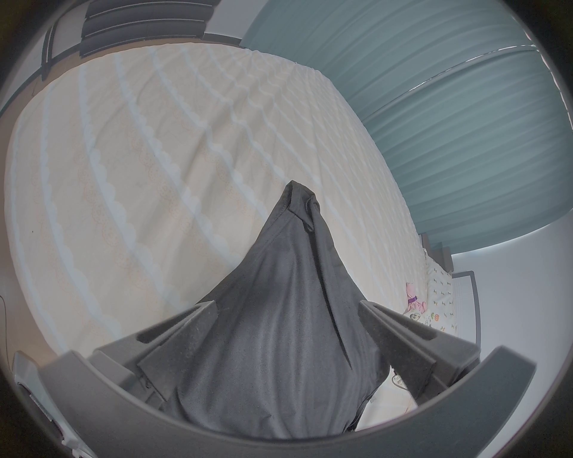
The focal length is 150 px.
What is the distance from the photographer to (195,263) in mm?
153

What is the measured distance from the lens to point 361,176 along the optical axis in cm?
50.4

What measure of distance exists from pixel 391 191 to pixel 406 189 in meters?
0.750

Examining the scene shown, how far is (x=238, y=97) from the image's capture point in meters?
0.246

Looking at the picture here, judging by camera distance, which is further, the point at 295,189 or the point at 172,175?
the point at 295,189

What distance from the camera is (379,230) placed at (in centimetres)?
48.0

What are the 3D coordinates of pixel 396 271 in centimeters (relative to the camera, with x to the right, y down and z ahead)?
(43.3, 16.4, 51.7)

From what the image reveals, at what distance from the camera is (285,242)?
0.223m

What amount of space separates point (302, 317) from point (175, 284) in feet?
0.576

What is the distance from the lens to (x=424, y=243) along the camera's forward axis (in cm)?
128.2

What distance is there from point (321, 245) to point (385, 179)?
73.3 cm

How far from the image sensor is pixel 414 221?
1360mm

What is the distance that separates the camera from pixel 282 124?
0.310m

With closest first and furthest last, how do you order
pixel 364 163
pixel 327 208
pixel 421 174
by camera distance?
pixel 327 208 < pixel 364 163 < pixel 421 174

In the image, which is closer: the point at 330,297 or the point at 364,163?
the point at 330,297

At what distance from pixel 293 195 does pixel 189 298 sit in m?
0.200

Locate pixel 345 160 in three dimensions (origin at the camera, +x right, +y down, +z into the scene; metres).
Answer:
(0.187, -0.217, 0.449)

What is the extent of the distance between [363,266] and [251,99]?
46.8 centimetres

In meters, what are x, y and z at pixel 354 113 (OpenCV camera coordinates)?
(0.451, -0.759, 0.822)

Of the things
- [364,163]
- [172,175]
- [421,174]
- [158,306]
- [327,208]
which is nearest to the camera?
[158,306]

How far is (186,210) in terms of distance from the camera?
0.157 meters

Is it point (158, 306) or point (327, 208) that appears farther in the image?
point (327, 208)

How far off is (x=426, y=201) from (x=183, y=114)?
1.800 meters
